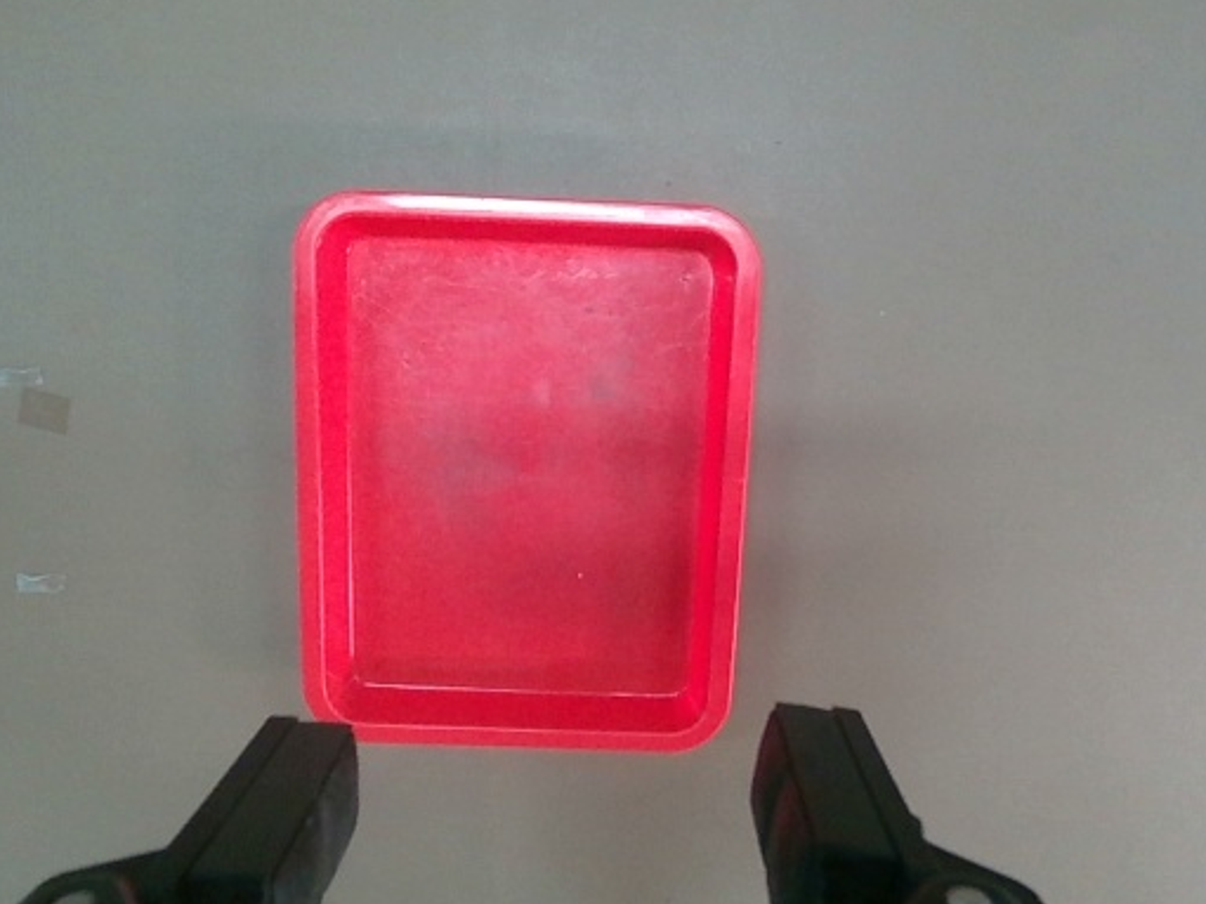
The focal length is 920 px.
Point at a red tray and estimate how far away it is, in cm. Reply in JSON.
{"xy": [525, 371], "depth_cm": 55.4}
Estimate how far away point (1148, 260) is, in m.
0.548
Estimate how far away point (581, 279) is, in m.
0.544
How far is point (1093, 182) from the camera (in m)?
0.539
